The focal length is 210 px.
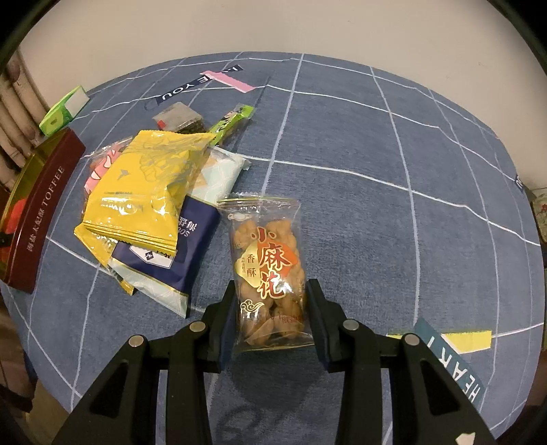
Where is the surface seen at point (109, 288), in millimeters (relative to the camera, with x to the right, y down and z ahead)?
(-129, 44, 126)

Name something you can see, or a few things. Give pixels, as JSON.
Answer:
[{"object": "clear crinkly twist-snack bag", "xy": [268, 270]}]

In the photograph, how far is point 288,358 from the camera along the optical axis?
0.357 ft

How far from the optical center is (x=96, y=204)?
95mm

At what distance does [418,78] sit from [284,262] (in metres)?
0.43

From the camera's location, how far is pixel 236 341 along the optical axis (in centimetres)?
9.9

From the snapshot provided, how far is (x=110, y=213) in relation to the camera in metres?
0.10

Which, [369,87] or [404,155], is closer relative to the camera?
[404,155]

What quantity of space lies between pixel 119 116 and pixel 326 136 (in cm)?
31.0

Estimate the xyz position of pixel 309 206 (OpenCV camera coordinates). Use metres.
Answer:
(0.026, -0.019, 0.151)

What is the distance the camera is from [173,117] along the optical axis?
0.17 meters

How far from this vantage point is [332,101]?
209 mm

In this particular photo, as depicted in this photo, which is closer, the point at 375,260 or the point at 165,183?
the point at 165,183

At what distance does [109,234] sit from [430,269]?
0.22m

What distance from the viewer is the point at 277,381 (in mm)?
103

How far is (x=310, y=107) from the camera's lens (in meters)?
0.20

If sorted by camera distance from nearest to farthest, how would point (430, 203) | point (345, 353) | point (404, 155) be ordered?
point (345, 353), point (430, 203), point (404, 155)

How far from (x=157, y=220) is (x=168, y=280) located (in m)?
0.04
